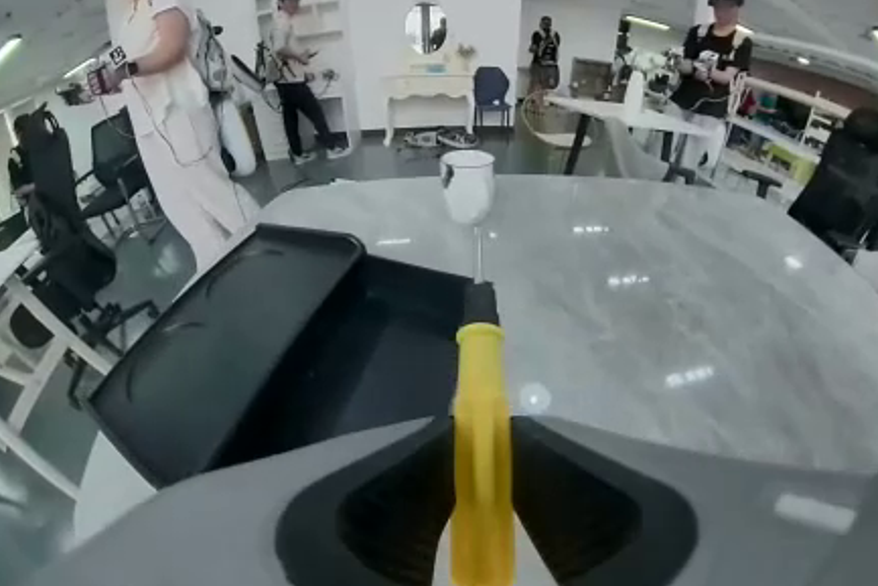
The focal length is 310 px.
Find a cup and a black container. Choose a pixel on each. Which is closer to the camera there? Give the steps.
Cup: at (465, 185), depth ≈ 40.6 cm
Black container: at (268, 347), depth ≈ 20.0 cm
Depths: 20.0 < 40.6
Closer to the camera: black container
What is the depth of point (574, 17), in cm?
473.4
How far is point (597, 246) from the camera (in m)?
0.423
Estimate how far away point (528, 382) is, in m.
0.257
